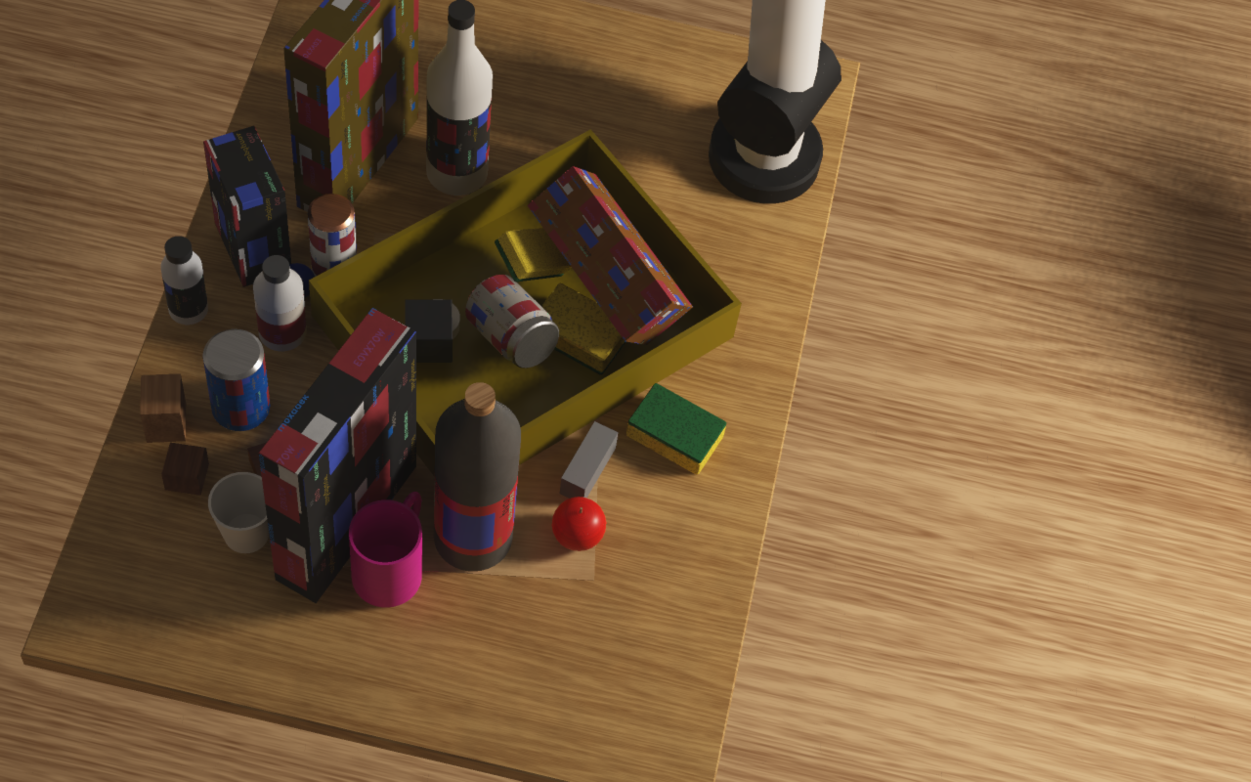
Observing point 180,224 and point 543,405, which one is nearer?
point 543,405

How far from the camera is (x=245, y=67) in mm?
3867

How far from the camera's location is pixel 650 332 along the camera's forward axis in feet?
8.075

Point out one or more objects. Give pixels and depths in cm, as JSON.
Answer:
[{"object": "cup", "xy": [240, 511], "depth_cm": 237.1}, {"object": "mug", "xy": [387, 543], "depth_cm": 236.6}]

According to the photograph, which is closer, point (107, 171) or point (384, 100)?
point (384, 100)

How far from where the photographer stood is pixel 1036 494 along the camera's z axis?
3.556 meters

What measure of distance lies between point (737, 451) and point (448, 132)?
0.506 meters

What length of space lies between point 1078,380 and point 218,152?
1.779m

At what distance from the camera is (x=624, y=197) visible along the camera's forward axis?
102.33 inches

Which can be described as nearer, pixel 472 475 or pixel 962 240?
pixel 472 475

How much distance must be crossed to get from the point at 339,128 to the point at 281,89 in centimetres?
26.8

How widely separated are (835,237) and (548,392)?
4.608 feet

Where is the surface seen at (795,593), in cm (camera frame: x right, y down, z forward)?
(27.1, 32.5, 342.6)

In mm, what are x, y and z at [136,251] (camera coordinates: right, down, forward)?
(-834, -237, 3649)

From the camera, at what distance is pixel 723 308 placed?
248.2cm

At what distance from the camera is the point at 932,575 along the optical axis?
346.3cm

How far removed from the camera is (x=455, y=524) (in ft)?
7.475

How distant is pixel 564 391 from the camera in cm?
249.1
